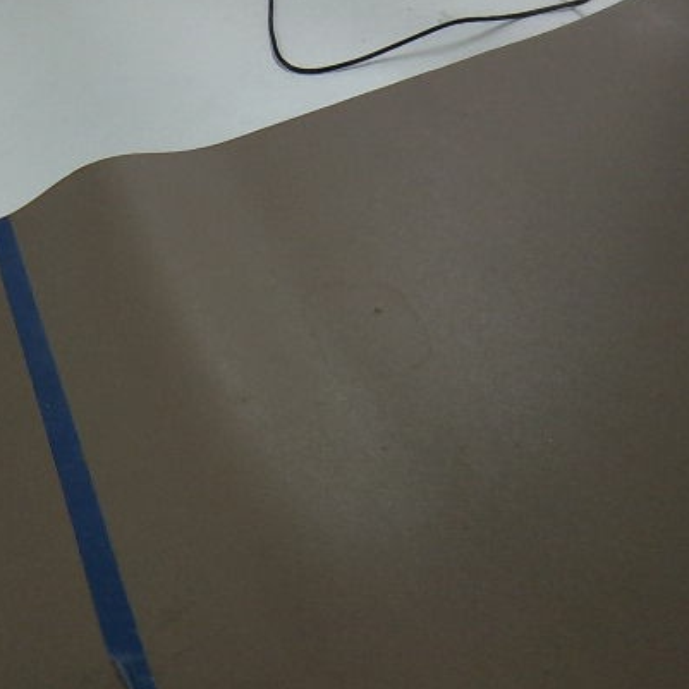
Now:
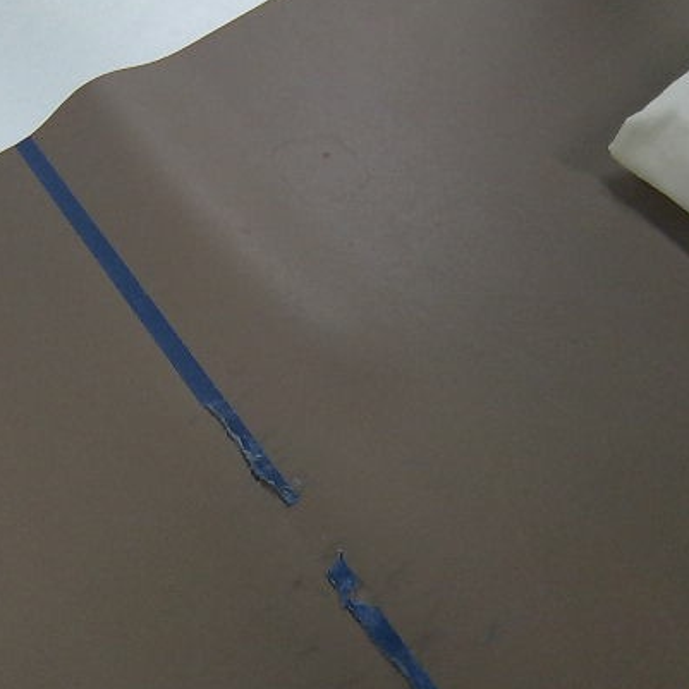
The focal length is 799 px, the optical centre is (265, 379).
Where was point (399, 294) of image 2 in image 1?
[440, 542]
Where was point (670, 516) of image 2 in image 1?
out of view
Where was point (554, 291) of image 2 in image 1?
[681, 591]
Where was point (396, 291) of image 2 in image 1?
[436, 535]
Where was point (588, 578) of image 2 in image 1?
out of view
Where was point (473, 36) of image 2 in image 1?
[606, 187]
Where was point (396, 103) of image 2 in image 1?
[485, 258]
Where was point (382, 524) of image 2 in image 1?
out of view
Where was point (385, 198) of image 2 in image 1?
[447, 388]
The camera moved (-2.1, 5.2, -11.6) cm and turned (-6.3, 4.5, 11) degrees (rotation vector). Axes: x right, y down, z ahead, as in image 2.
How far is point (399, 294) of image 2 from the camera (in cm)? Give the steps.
In image 1: (440, 542)
Lens distortion: small
Corrected for the turn = (440, 542) rotated by (6.3, -4.5, -11) degrees = (392, 422)
Disparity in y = 422 - 294 = 128 px
Pixels from centre = 422 - 379 = 43 px
Depth = (focal length × move down - pixels from centre × move ahead) / disparity = (799 × 5.2 - 43 × (-11.6)) / 128 = (4154.8 - (-498.8)) / 128 = 4653.6 / 128 = 36.4 cm
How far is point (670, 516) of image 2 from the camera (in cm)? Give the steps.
In image 1: out of view, so can't triangulate
Estimated depth ≈ 30.5 cm
